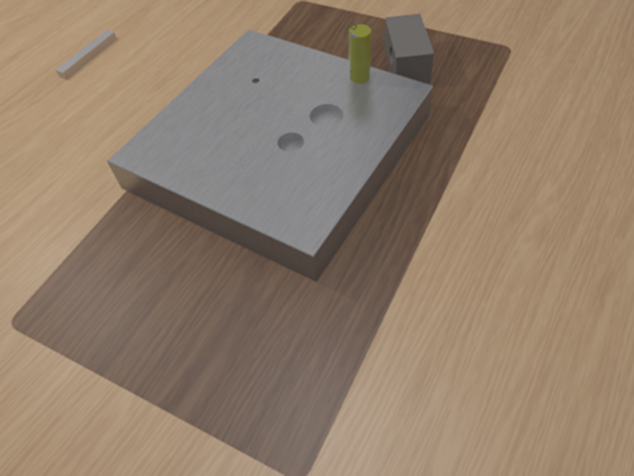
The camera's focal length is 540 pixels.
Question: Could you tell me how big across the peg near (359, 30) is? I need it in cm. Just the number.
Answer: 1.7

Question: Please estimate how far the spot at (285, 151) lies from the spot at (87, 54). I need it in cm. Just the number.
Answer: 27.7

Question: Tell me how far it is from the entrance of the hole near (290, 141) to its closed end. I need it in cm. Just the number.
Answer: 0.7

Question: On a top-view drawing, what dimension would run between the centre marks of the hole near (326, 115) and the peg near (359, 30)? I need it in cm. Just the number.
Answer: 5.4

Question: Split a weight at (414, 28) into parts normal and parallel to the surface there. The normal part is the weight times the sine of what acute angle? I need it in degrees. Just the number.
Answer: 90

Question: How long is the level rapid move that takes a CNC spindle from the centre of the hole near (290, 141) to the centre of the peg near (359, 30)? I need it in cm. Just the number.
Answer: 9.4

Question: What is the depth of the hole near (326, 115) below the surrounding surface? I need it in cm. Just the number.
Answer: 0.6

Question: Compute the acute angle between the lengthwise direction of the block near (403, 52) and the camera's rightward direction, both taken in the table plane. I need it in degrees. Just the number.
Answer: 85

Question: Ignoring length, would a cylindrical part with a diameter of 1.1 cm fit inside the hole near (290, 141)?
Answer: Yes

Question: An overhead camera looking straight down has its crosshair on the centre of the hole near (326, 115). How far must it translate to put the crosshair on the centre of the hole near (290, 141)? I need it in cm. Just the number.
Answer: 4.0

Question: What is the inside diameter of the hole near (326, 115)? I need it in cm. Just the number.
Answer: 2.7

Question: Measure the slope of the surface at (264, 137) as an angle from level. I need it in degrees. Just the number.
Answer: 0

